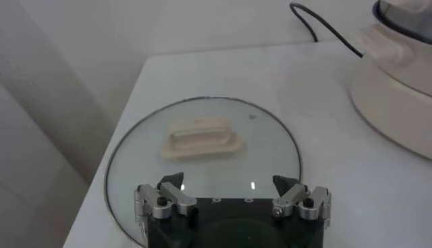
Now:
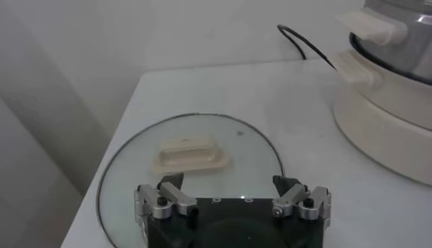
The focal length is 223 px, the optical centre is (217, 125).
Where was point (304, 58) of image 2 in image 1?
[316, 41]
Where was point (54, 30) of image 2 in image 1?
[53, 11]
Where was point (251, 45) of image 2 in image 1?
[260, 26]
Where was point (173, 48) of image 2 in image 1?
[179, 30]
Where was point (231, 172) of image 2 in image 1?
[244, 156]
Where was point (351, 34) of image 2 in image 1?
[375, 5]
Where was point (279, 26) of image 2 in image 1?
[291, 4]
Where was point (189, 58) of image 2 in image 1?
[195, 41]
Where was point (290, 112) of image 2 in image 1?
[304, 95]
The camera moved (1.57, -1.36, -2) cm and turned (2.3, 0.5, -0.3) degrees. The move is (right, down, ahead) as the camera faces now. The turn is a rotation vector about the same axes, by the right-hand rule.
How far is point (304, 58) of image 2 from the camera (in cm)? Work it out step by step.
Same point in image 1: (316, 41)
Lens distortion: small
Without the rotation = (316, 41) rotated by (-2.3, -0.5, 0.3) degrees = (313, 52)
Shift in x = 313 - 304 = 9 px, too small to triangulate
Depth: about 62.3 cm
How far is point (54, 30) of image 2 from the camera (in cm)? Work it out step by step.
Same point in image 1: (53, 11)
Lens distortion: small
Without the rotation = (53, 11) rotated by (-2.3, -0.5, 0.3) degrees = (54, 21)
Shift in y = 21 - 30 = -9 px, too small to triangulate
Depth: about 51.4 cm
